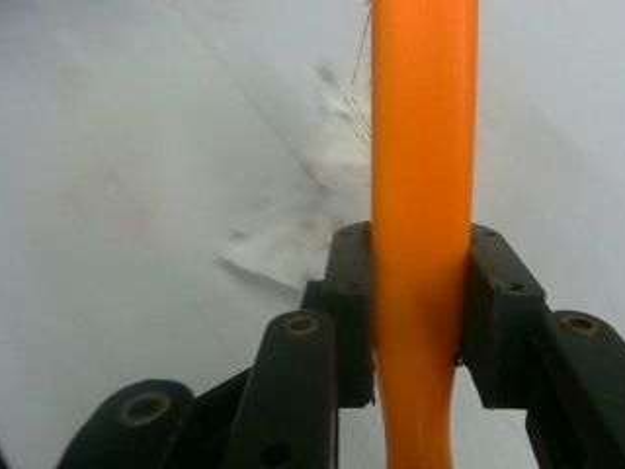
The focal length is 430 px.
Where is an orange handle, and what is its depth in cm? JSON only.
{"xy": [424, 40], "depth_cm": 8.2}
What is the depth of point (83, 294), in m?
0.219
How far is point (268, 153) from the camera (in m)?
0.246
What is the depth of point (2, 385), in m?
0.206
